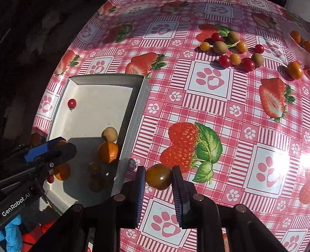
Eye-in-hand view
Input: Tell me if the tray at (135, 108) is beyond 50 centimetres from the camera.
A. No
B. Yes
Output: A
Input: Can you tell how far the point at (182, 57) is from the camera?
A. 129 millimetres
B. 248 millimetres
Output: B
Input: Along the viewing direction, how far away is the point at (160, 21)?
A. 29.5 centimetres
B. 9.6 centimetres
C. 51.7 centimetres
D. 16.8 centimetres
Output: A
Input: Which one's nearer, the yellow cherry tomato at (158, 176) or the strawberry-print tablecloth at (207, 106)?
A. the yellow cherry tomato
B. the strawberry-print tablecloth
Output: A
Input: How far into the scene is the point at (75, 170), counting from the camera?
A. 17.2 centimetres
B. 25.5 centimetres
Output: B
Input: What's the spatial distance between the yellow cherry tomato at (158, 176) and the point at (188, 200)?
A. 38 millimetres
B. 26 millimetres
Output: A
